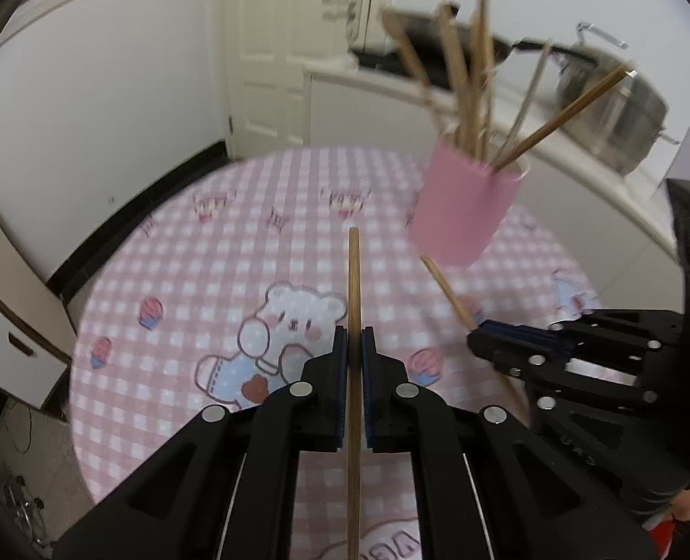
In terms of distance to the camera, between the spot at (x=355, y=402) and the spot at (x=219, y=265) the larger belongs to the spot at (x=219, y=265).
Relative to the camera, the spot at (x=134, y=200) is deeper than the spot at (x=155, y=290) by 95 centimetres.
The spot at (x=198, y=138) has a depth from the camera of 133 centimetres.
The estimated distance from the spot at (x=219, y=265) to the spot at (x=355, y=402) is 18 centimetres.
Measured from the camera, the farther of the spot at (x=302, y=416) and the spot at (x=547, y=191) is the spot at (x=547, y=191).
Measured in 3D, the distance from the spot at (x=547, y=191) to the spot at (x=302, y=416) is 50 centimetres.
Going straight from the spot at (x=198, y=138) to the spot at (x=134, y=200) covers 51 centimetres.
